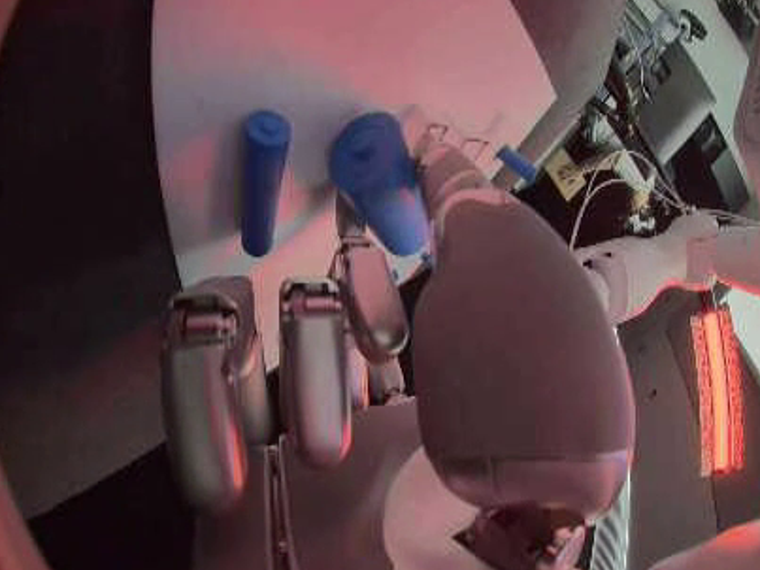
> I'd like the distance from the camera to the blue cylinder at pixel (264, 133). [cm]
6.4
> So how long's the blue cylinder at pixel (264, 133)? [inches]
1.8
